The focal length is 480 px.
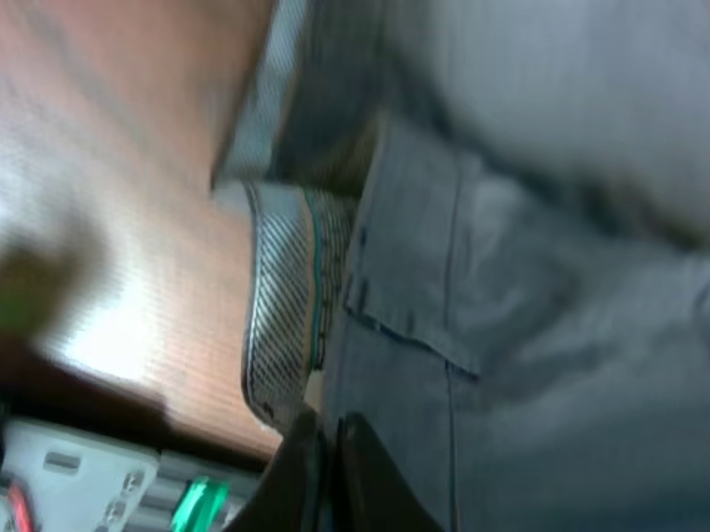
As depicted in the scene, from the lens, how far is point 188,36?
8.05 inches

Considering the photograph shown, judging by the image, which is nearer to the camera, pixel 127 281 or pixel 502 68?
pixel 127 281

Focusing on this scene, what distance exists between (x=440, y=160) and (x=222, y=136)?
0.121 metres

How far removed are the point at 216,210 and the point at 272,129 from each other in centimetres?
4.9

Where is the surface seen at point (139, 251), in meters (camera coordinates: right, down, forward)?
(-0.104, -0.007, 0.227)

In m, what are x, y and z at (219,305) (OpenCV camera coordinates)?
(-0.072, 0.021, 0.253)

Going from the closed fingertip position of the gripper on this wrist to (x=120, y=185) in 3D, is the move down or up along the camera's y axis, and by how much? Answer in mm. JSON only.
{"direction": "up", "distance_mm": 71}

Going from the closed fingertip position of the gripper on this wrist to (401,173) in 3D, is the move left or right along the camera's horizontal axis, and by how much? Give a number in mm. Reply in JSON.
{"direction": "right", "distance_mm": 31}

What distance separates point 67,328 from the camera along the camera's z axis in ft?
0.739

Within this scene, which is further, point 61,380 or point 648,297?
point 648,297

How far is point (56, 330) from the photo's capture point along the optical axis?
0.224 metres

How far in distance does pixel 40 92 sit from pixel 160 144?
0.164 ft

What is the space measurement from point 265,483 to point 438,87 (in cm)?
23.9

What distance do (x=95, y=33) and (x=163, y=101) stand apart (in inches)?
1.42

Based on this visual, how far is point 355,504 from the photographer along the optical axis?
0.062 metres

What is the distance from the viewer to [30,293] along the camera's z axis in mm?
213

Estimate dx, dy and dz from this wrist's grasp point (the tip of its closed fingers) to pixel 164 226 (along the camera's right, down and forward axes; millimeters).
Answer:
(-86, -53, 133)

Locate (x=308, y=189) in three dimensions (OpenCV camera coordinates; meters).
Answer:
(-0.024, -0.039, 0.246)

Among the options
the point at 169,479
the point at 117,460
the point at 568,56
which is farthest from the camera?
the point at 568,56

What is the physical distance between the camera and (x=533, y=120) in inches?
11.50

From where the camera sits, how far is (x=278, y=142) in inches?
9.30

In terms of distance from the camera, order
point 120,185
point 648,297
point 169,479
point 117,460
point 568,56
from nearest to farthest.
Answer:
point 120,185 < point 117,460 < point 169,479 < point 568,56 < point 648,297

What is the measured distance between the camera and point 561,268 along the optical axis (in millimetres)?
325

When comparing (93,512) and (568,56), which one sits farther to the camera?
(568,56)

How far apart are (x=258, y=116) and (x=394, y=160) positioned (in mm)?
76

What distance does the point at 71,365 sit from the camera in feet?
0.760

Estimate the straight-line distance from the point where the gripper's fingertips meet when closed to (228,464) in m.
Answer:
0.224
